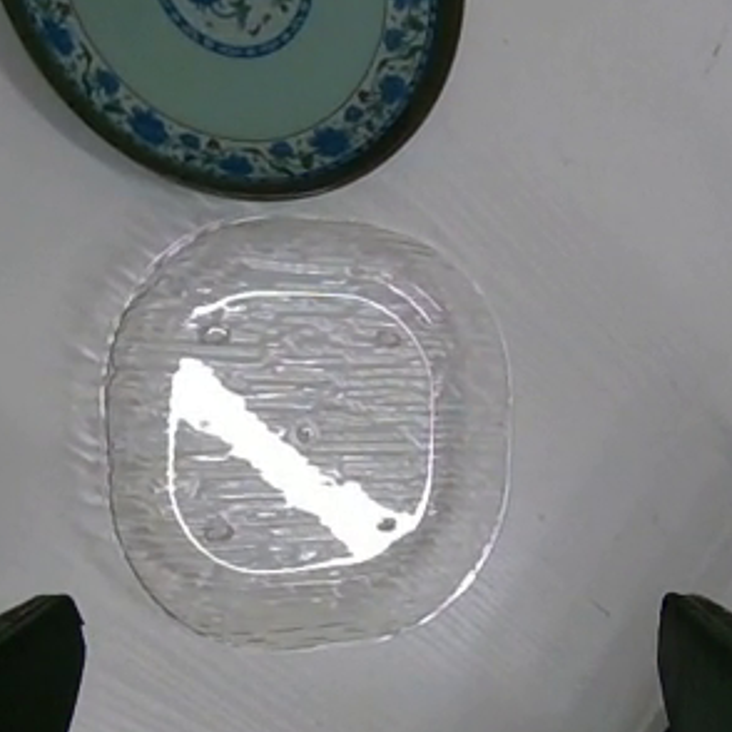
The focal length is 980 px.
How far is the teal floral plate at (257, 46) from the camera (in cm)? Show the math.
Physical size ≈ 13.6 cm
Edges: (28, 47), (454, 47)
Size in pixels = 454 − 28 = 426 px
Depth = focal length × physical size ÷ size in pixels = 980 × 13.6 ÷ 426 = 31.3 cm
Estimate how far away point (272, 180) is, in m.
0.31
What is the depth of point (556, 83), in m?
0.36
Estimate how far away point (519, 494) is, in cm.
38.1
